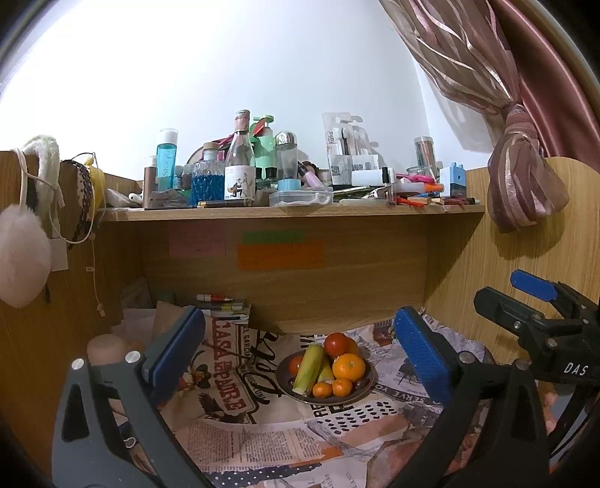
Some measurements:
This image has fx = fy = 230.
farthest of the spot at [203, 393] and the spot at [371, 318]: The spot at [371, 318]
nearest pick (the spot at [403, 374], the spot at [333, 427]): The spot at [333, 427]
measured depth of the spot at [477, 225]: 15.7 in
